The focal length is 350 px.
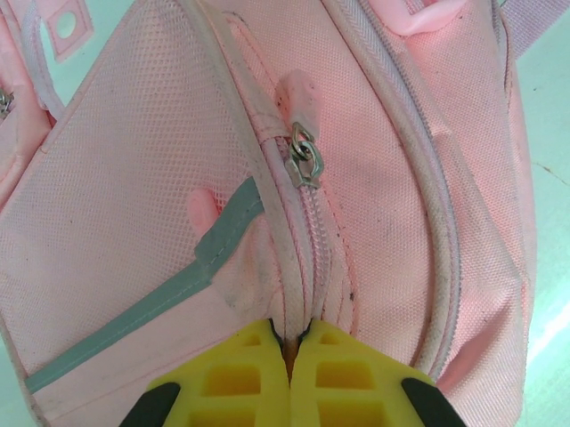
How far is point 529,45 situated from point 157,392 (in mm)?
218

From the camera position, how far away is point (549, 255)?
182mm

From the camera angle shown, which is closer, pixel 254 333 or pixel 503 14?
pixel 254 333

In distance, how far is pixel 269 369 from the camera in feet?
0.224

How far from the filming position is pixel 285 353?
7.7 cm

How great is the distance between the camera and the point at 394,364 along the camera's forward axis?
0.068 m

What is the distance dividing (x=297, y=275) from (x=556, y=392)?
19.0 centimetres

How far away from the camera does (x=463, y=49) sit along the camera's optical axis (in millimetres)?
152

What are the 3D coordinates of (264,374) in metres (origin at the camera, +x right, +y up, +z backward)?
(-0.004, -0.031, -0.067)

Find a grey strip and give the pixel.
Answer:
[160,302]

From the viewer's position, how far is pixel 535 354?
7.40 inches

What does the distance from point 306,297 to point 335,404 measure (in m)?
0.033

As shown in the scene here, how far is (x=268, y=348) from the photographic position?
3.00 inches

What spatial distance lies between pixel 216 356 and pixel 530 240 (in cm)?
17.6

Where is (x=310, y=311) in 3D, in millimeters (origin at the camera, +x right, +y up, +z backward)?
(6, -25, -90)

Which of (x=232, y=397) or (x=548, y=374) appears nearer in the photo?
(x=232, y=397)

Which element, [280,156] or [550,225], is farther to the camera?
[550,225]

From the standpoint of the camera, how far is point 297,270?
89mm
